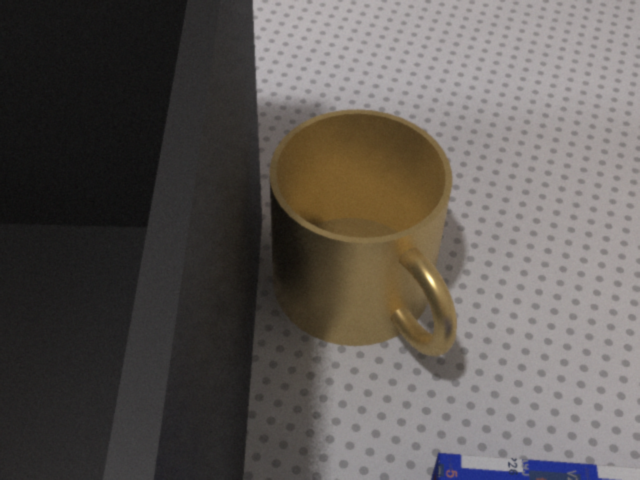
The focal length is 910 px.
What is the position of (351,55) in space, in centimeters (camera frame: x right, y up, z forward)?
(2.0, 11.9, 58.4)

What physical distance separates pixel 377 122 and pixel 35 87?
159mm

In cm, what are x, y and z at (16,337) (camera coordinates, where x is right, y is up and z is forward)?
(-14.7, -4.7, 44.1)

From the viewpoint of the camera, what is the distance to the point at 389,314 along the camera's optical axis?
0.429 meters

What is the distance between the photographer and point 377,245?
0.385 metres

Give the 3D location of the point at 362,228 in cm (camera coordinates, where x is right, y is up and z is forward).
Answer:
(2.3, 0.6, 48.7)

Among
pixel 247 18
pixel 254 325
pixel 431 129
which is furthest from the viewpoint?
pixel 431 129

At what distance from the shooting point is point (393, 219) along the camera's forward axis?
482mm

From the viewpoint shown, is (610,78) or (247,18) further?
(610,78)

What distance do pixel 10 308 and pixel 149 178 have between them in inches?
3.71

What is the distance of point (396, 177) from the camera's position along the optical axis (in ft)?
1.502

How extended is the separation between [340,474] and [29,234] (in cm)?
21.0

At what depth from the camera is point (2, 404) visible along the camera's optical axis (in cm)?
41.8

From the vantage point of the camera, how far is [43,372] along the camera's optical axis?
1.407ft

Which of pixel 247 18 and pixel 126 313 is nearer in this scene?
pixel 247 18

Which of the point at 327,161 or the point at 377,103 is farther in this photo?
the point at 377,103

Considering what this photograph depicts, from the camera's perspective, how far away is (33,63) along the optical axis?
399 mm

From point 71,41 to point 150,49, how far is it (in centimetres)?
3.4

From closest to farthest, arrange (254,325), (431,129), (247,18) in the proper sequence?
(247,18)
(254,325)
(431,129)

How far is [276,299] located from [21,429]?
0.445 feet

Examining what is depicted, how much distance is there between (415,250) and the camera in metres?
0.394

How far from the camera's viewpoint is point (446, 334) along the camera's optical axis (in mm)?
390

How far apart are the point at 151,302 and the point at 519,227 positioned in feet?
1.104
